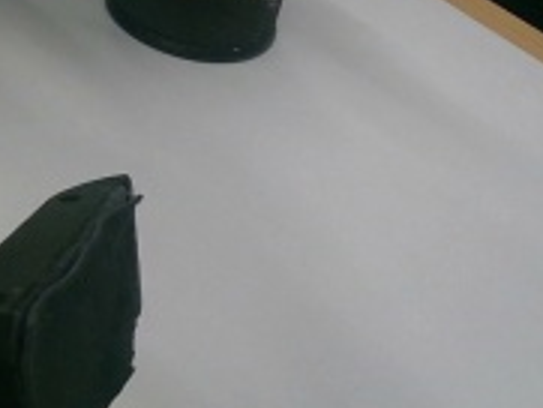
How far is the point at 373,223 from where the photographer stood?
0.820 ft

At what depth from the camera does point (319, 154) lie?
0.888 ft

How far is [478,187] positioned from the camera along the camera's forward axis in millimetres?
285

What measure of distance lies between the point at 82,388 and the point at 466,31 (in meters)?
0.374

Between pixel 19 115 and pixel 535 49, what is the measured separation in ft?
1.186

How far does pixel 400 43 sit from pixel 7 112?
216 millimetres

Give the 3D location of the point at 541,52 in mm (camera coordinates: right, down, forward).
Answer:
(196, -110, 453)

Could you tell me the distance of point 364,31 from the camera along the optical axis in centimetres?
35.9

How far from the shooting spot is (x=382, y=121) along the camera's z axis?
30.2 centimetres

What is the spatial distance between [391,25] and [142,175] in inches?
8.07

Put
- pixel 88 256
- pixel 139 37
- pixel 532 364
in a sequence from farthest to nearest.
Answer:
pixel 139 37, pixel 532 364, pixel 88 256

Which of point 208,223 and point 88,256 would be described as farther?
point 208,223

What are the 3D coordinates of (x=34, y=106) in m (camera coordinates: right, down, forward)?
(-0.087, -0.036, 0.246)

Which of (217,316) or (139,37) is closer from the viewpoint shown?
(217,316)

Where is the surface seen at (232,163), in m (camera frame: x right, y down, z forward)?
(-0.015, -0.016, 0.253)

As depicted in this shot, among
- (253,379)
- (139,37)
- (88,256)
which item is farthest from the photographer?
(139,37)

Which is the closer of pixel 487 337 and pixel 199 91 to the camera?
pixel 487 337

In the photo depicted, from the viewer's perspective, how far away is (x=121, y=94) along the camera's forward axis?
0.264 meters

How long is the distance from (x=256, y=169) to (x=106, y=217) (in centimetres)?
17.2

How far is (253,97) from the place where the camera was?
28.7 cm

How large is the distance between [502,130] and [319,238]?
0.143m

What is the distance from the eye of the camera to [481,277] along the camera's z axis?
245mm

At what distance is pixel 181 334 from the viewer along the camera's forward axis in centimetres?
19.5
